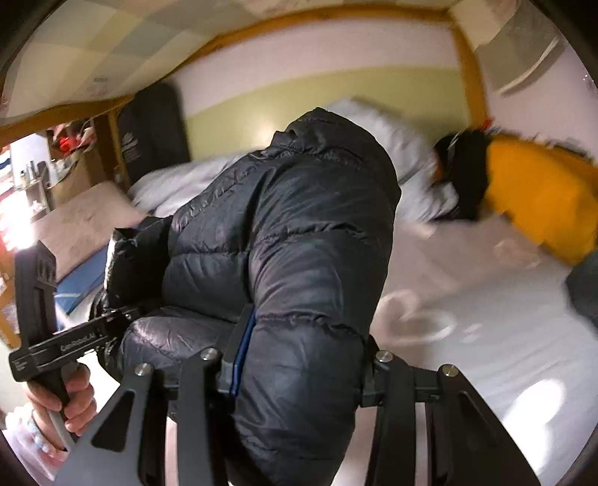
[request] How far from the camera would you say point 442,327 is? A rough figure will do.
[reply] approximately 282 mm
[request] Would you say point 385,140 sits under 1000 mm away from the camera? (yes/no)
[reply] yes
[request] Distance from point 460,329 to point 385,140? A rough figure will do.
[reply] approximately 526 mm
